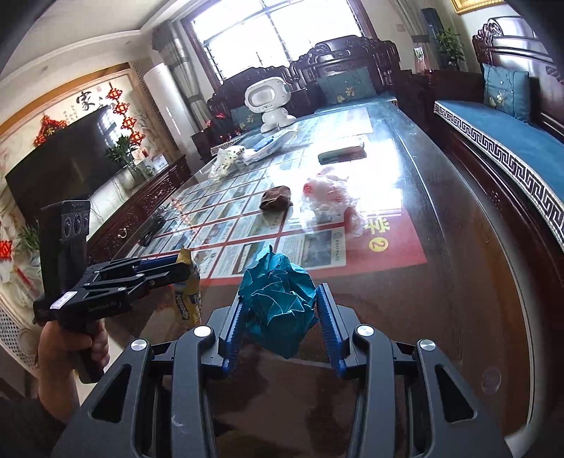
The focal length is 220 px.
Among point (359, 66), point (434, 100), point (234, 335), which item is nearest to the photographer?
point (234, 335)

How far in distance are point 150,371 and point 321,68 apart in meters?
2.410

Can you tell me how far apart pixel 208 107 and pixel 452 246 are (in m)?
2.860

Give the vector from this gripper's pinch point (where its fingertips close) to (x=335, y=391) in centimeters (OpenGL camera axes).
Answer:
(4.5, -9.3, -1.4)

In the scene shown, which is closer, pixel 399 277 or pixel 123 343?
pixel 399 277

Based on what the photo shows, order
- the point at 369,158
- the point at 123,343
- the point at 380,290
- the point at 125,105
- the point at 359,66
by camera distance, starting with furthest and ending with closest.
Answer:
the point at 125,105
the point at 359,66
the point at 369,158
the point at 123,343
the point at 380,290

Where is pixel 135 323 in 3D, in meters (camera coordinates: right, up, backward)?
(-0.257, -0.154, -0.298)

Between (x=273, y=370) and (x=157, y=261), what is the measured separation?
16.5 cm

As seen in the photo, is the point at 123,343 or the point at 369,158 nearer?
the point at 123,343

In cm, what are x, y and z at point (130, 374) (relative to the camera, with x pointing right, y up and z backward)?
(-4.8, -4.5, -4.6)

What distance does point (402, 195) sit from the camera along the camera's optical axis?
0.297 m

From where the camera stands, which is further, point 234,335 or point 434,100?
point 434,100

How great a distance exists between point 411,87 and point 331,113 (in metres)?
0.827

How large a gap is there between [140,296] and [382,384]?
0.186m

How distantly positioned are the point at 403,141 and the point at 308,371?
54.6 centimetres

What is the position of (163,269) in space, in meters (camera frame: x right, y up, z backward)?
(-0.111, -0.031, -0.183)

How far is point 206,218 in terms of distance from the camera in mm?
493

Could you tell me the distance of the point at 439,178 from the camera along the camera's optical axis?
29.2cm

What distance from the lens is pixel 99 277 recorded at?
0.560 feet

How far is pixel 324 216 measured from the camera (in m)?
0.333

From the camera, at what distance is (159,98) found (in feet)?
6.516

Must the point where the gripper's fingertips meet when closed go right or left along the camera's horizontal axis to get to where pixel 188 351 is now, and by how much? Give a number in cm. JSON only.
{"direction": "left", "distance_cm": 3.3}

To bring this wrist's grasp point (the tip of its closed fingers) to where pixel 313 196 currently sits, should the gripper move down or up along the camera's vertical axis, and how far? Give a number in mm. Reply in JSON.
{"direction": "up", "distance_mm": 94}

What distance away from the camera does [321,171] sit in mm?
309

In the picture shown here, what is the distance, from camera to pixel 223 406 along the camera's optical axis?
159mm

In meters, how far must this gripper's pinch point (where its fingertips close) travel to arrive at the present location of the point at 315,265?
0.141

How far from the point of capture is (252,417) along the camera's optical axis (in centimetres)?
14.4
